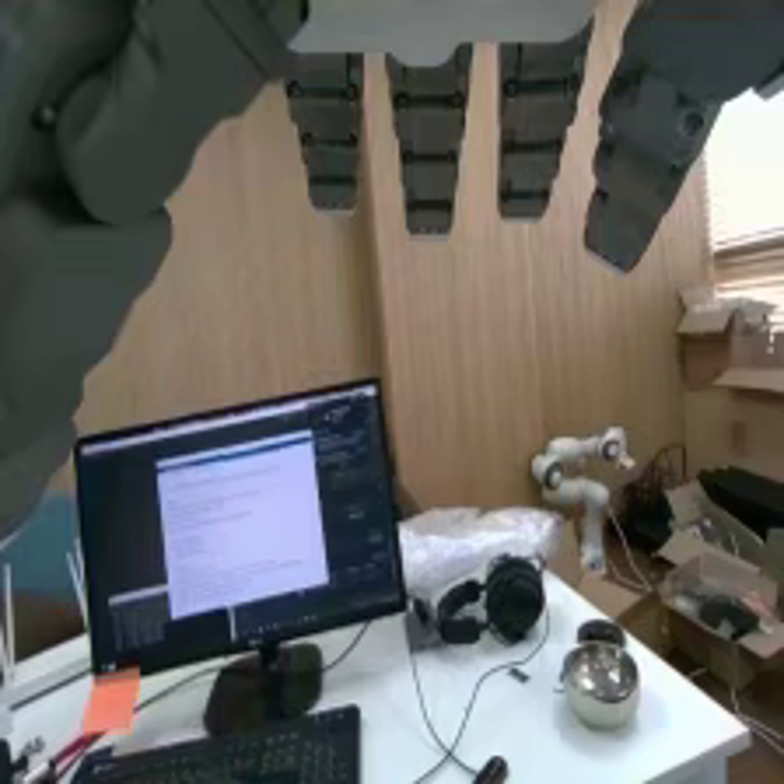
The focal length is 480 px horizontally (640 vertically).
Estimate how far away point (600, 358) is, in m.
2.981
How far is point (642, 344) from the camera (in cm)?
306.0
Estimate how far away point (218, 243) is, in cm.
243.3
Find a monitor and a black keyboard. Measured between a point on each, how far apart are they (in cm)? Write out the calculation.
Monitor: at (257, 526), depth ≈ 85.3 cm
Black keyboard: at (320, 747), depth ≈ 71.5 cm
Gap across the image ≈ 25.8 cm
Depth gap = 85.3 - 71.5 = 13.8 cm
Total distance = √(gap across the image² + depth gap²) = √(25.8² + 13.8²) = 29.3 cm
